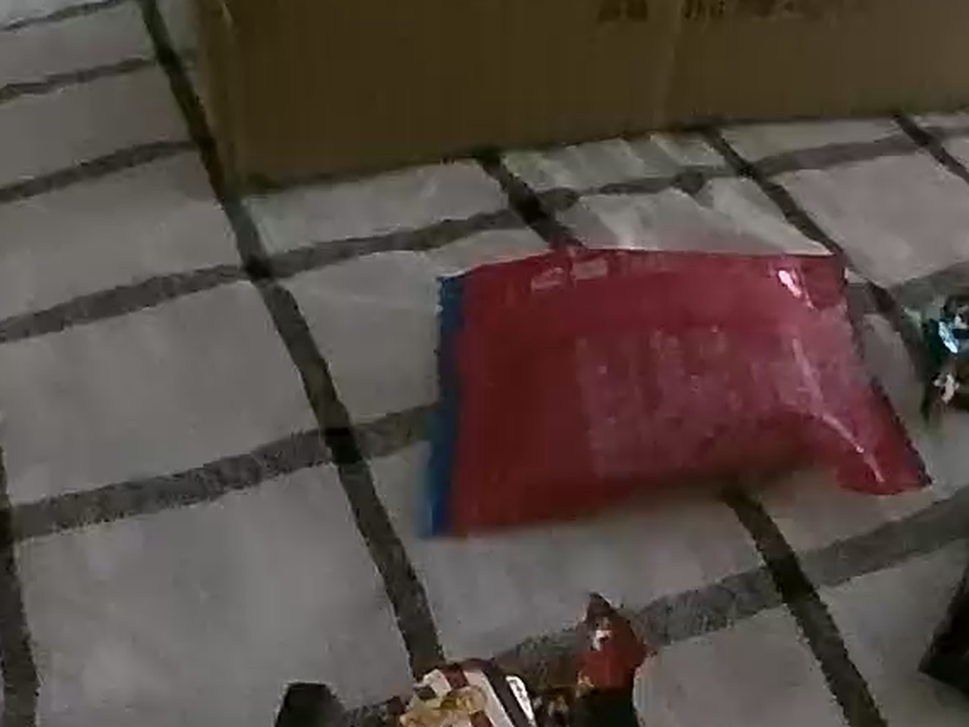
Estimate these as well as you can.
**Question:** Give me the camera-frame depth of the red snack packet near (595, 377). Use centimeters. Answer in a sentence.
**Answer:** The red snack packet near (595, 377) appears at a camera distance of 16.2 centimeters.

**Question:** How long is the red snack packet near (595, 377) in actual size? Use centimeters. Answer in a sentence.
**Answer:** Taking its longest dimension, the red snack packet near (595, 377) measures about 7.3 centimeters.

